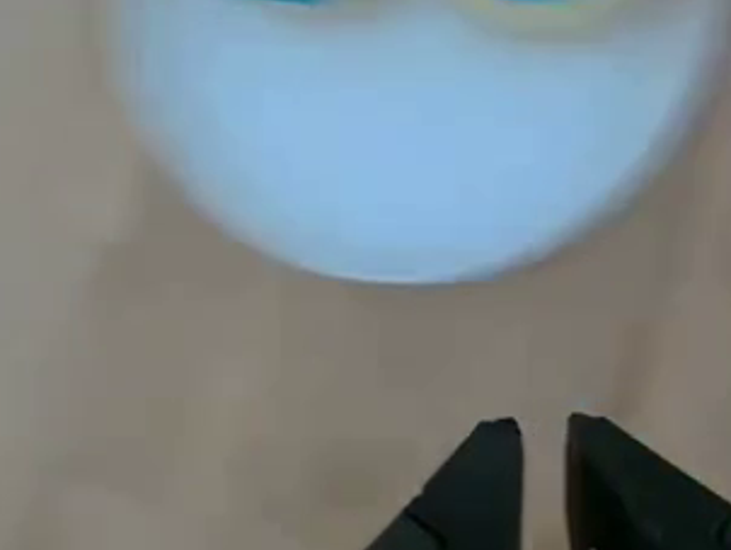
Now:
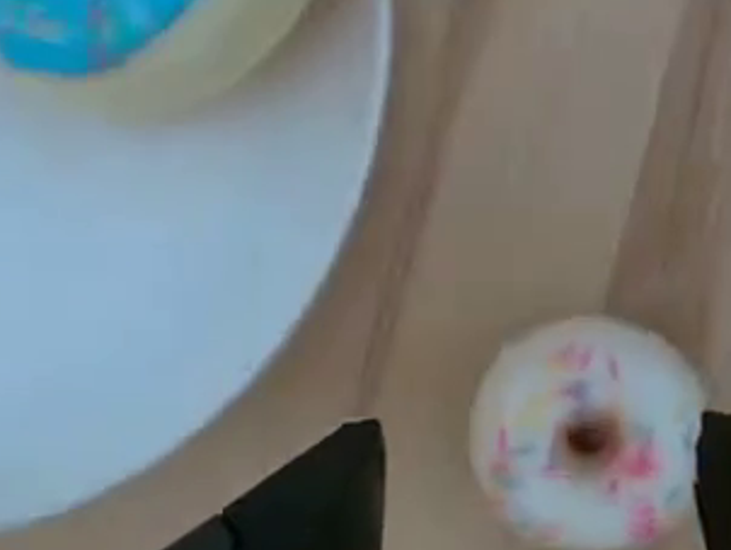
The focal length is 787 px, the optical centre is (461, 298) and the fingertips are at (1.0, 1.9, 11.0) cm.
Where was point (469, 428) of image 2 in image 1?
out of view
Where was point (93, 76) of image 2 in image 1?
[549, 0]
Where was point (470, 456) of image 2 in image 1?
out of view
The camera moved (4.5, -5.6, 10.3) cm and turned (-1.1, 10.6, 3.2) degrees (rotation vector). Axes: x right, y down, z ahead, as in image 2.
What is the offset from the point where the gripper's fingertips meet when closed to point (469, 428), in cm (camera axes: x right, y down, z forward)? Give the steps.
In image 1: out of view, so can't triangulate
Depth by eye: about 17.7 cm
Right of the camera = (x - centre x) * depth / focal length = (469 - 461) * 17.7 / 787 = 0.2 cm
Down from the camera = (y - centre y) * depth / focal length = (428 - 298) * 17.7 / 787 = 2.9 cm
From the fingertips = (right, down, depth) - fingertips = (0.2, 2.9, 17.7) - (1.0, 1.9, 11.0) = (-0.8, 1.0, 6.7) cm
Between the fingers? no
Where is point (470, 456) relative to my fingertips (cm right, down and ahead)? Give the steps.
In image 1: out of view, so can't triangulate
Depth by eye: about 17.0 cm
Right of the camera = (x - centre x) * depth / focal length = (470 - 461) * 17.0 / 787 = 0.2 cm
Down from the camera = (y - centre y) * depth / focal length = (456 - 298) * 17.0 / 787 = 3.4 cm
From the fingertips = (right, down, depth) - fingertips = (0.2, 3.4, 17.0) - (1.0, 1.9, 11.0) = (-0.8, 1.5, 6.0) cm
Between the fingers? no
